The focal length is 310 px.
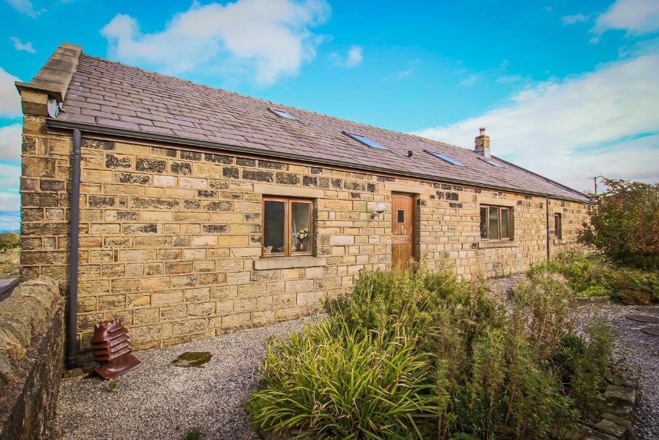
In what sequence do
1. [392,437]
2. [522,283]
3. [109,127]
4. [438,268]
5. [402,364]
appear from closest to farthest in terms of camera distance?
[392,437] → [402,364] → [522,283] → [109,127] → [438,268]

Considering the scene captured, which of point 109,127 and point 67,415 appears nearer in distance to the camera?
point 67,415

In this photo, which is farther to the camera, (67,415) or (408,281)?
(408,281)

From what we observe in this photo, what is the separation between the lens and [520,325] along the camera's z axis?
2.95 meters

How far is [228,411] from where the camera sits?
3.15 meters

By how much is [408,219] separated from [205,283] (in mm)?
5373

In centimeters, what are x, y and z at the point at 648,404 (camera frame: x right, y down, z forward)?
(316, 182, 311)

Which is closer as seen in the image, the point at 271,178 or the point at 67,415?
the point at 67,415

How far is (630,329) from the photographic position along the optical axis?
5141 mm

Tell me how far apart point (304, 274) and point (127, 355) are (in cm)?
309

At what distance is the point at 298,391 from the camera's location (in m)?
2.84

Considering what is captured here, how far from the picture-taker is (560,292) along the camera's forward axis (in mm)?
3592

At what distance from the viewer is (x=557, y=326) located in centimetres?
327

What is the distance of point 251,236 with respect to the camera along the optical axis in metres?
5.70

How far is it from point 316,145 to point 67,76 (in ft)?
14.7

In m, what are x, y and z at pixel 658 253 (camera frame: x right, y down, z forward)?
(8.79, 0.89, 8.38)

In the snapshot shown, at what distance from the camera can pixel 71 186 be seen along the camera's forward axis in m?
4.33

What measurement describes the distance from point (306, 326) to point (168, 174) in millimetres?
3257

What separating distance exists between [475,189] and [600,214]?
4084 mm

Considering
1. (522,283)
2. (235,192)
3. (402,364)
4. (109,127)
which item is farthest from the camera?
(235,192)

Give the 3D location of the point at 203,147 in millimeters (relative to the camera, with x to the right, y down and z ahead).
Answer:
(-2111, -1220, 5266)

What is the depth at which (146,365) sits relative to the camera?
165 inches

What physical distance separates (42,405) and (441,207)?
861cm
